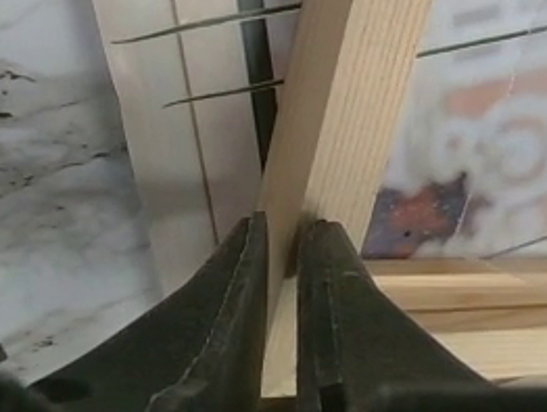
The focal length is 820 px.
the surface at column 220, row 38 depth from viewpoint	153 millimeters
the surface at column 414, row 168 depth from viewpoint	178 millimeters
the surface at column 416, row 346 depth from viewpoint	87 millimeters
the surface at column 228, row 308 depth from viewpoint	100 millimeters
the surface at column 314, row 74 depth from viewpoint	145 millimeters
